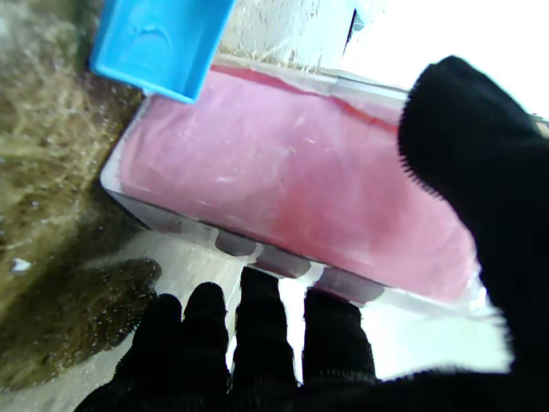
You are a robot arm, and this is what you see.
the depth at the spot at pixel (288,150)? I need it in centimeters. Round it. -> It's 10 centimeters away.
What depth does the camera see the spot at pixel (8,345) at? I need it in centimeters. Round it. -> Around 8 centimeters.
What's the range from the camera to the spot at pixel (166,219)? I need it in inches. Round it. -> I'd say 4 inches.
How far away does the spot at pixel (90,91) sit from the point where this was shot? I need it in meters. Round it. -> Its depth is about 0.08 meters.
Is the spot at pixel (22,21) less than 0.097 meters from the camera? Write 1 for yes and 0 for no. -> 1
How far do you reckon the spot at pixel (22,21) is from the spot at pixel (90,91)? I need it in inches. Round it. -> Just about 1 inch.
